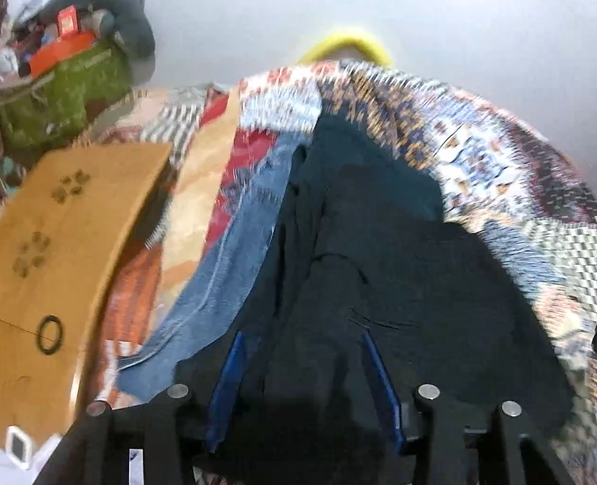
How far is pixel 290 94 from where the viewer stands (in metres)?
0.40

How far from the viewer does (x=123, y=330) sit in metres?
0.27

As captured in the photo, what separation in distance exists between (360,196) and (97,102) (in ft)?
2.69

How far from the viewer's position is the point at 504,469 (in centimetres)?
3.7

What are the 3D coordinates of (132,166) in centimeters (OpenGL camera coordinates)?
(-26.1, 12.4, -39.3)

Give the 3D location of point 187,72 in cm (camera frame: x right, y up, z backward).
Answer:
(-50.3, 78.4, -109.0)

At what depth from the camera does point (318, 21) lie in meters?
0.91

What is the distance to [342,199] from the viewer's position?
243 millimetres

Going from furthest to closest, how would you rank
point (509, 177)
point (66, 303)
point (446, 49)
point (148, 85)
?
point (148, 85)
point (446, 49)
point (509, 177)
point (66, 303)

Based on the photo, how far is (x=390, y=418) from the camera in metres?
0.06

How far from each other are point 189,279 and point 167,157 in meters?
0.26

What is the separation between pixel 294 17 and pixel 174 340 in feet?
3.96

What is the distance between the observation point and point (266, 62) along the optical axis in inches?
42.26

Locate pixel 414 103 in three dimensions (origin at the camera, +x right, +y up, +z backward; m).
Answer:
(0.194, 0.239, -0.424)

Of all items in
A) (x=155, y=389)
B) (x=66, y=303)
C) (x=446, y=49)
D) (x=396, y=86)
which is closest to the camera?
(x=155, y=389)

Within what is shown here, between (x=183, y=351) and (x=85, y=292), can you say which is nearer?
(x=183, y=351)

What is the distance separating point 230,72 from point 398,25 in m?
0.74

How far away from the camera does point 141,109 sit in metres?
0.56

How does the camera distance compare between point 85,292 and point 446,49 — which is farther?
point 446,49

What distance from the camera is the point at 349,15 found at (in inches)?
34.61

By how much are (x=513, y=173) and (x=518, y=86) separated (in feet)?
3.69

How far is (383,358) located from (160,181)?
0.42m

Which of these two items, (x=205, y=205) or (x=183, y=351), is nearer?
(x=183, y=351)
